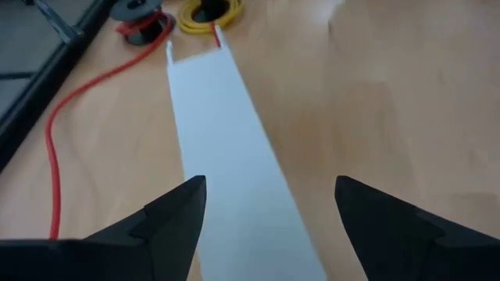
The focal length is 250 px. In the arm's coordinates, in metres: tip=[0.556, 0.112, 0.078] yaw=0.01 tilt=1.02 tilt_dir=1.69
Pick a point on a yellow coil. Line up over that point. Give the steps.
Yellow coil: pixel (209, 12)
Where the gripper would land: (286, 235)
Gap right in the image ≈ -0.068 m
Gap up in the image ≈ 0.257 m
Image right, in the arm's axes = (cos(yaw), sin(yaw)) = (cos(0.01), sin(0.01)) = (1.000, 0.010)
Image up, in the arm's axes = (-sin(yaw), cos(yaw)) = (-0.010, 1.000)
Move = gap right × image right + gap up × image up = -0.068 × (1.000, 0.010) + 0.257 × (-0.010, 1.000) = (-0.071, 0.256) m
New position = tip + move = (0.556, 0.112) + (-0.071, 0.256) = (0.485, 0.368) m
Length of the move = √((-0.071)² + 0.256²) = 0.266 m
Lined up before the move (within 0.02 m)? 0.266 ≥ 0.02, so no
